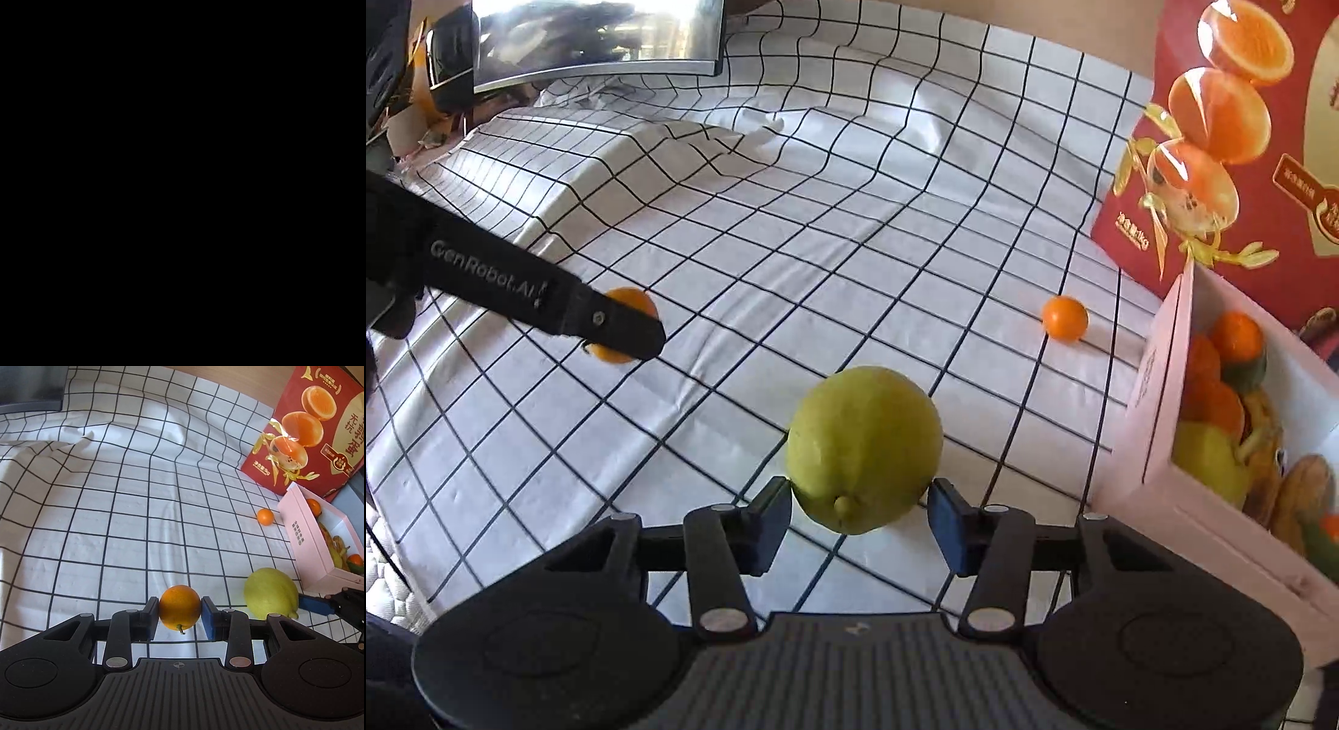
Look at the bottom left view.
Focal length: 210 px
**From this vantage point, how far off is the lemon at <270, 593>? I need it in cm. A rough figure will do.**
It's roughly 20 centimetres from the lens.

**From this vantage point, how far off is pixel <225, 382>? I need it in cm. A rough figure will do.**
I'd estimate 32 centimetres.

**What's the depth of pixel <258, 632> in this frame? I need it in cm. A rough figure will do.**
Estimated at 9 centimetres.

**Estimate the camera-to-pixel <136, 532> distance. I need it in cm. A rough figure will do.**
Roughly 25 centimetres.

